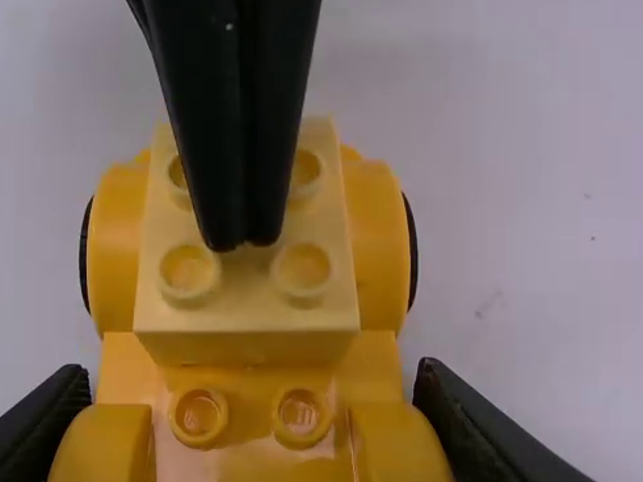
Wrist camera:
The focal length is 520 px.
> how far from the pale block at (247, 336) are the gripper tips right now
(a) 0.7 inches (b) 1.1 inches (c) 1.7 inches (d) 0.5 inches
b
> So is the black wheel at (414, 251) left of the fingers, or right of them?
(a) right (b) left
a
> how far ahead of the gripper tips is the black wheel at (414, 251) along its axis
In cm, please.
1.0 centimeters
